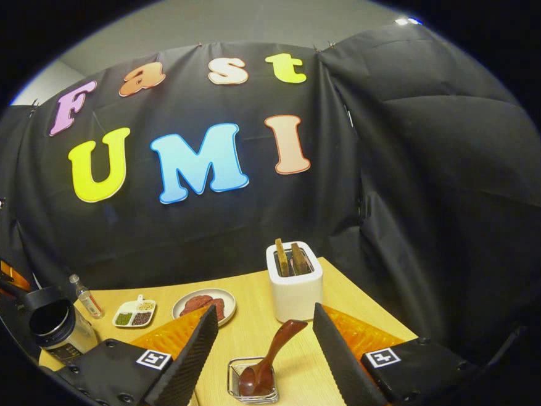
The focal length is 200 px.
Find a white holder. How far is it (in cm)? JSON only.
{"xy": [297, 290], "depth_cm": 41.0}
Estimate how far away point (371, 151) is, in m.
0.777
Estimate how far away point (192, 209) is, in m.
0.736
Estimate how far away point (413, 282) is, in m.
0.633
